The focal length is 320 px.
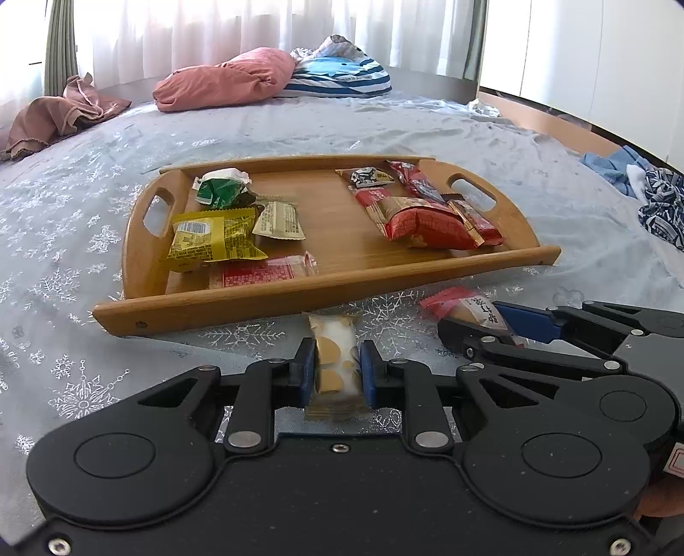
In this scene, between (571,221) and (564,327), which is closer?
(564,327)

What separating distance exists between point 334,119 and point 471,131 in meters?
0.382

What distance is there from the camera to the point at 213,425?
78mm

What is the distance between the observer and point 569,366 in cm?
9.7

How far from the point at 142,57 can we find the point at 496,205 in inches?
67.84

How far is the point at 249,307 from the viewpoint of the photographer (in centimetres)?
17.9

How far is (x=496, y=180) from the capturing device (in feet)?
1.480

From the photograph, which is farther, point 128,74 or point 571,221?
point 128,74

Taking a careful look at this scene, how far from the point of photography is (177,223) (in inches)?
9.35

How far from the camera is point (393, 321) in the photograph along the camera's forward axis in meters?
0.194

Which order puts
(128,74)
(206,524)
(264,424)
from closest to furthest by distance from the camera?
(206,524) → (264,424) → (128,74)

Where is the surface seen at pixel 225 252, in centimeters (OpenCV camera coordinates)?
(-7.8, -1.2, 20.6)

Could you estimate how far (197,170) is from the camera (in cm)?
34.3

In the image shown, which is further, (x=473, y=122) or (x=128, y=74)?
(x=128, y=74)

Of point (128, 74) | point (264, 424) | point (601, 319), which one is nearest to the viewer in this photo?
point (264, 424)

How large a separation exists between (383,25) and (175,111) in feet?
3.811

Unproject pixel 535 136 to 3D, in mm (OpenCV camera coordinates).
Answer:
(671, -461, 883)

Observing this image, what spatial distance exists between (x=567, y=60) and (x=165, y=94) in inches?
58.91

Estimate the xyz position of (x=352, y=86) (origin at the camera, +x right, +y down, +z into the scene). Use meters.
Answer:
(0.046, -0.742, 1.141)

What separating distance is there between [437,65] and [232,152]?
158.3 cm

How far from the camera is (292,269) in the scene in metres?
0.210

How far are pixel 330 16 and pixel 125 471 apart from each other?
70.28 inches

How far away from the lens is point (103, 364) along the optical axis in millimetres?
143
